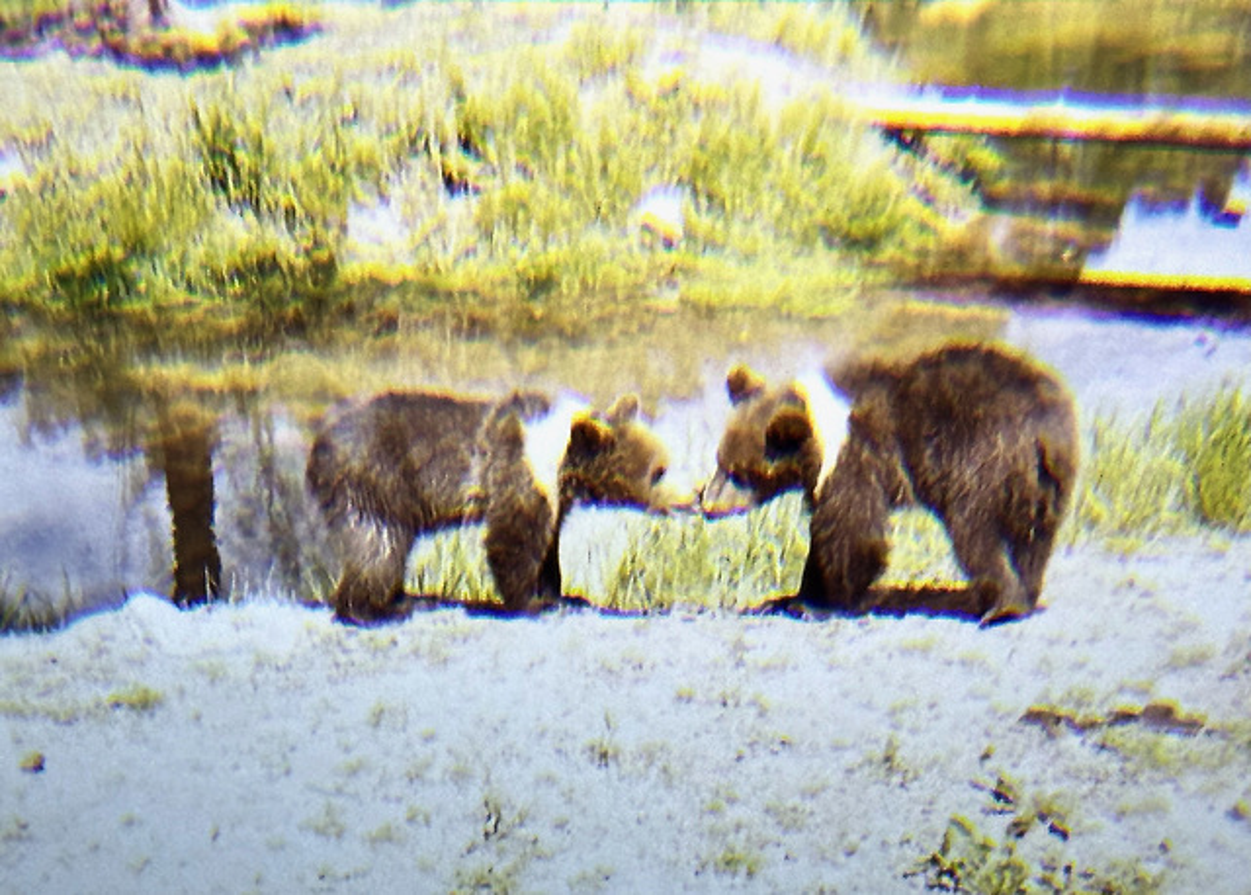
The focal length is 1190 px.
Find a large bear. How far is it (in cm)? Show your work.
Pixel: (911, 458)
Endpoints: (720, 454), (1076, 477)
Size in the image = √((1076 − 720)² + (477 − 454)²) = 357 px
Actual size ≈ 112.0 cm
Depth = focal length × actual size ÷ size in the image = 1190 × 112.0 ÷ 357 = 373.3 cm
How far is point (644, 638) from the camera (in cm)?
381.2
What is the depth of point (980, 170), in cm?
351.0
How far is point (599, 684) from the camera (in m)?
3.840
